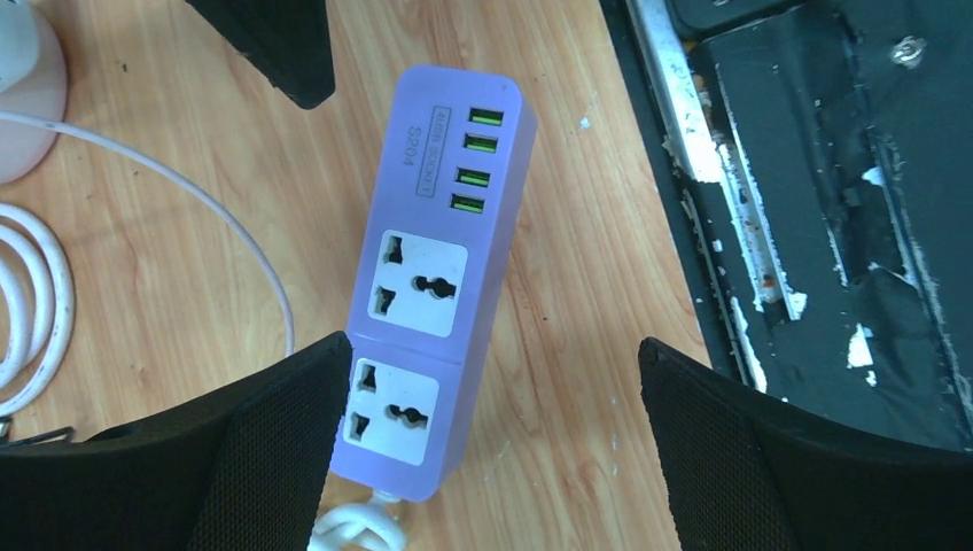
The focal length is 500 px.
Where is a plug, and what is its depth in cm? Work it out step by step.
Pixel: (460, 132)
Edges: (382, 492), (474, 73)
Apparent span = √((474 - 382)² + (492 - 73)²) = 429 px
Real span ≈ 15.7 cm
Distance from the camera = focal length · real span / apparent span = 500 · 15.7 / 429 = 18.3 cm
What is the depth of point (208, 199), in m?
0.233
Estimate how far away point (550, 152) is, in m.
0.200
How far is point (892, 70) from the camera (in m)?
0.168
